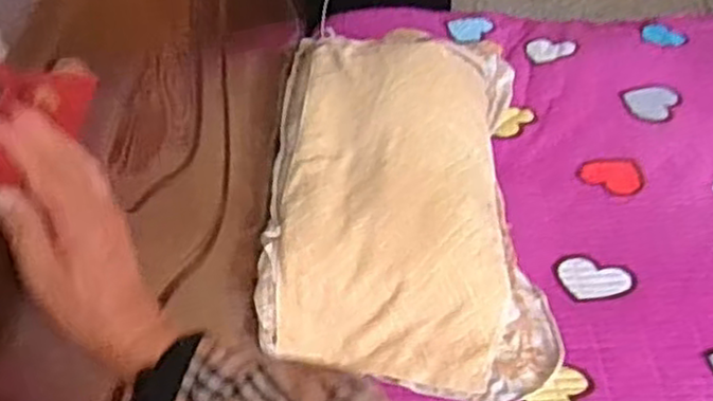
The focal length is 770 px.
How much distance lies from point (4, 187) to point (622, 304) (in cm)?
90.2

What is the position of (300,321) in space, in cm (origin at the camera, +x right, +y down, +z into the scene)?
(-7.3, 15.7, 99.2)

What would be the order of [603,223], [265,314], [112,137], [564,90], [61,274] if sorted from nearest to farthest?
[61,274] < [112,137] < [265,314] < [603,223] < [564,90]

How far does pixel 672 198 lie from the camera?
1.206 meters

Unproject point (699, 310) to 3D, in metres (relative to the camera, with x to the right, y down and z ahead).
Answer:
(0.467, 0.151, 1.059)

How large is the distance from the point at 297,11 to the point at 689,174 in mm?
813

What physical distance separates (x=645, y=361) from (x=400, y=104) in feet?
1.644

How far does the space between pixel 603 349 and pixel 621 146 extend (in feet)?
1.356

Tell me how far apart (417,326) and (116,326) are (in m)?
0.630

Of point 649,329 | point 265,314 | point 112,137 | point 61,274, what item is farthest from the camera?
point 649,329

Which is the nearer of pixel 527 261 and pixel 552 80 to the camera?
pixel 527 261

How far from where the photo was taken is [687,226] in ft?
3.843

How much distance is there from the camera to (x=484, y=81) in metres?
1.327

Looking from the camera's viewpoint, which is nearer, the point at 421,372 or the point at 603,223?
the point at 421,372

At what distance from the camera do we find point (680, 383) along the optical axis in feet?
3.170

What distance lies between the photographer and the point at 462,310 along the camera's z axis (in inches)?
39.93

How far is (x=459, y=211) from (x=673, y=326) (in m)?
0.329

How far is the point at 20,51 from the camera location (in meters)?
0.501

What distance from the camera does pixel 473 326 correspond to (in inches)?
39.88

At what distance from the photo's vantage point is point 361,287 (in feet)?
3.314

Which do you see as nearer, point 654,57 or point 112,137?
point 112,137

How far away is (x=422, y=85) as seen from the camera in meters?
1.199

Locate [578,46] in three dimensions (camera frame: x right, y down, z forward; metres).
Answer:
(0.414, -0.286, 1.479)
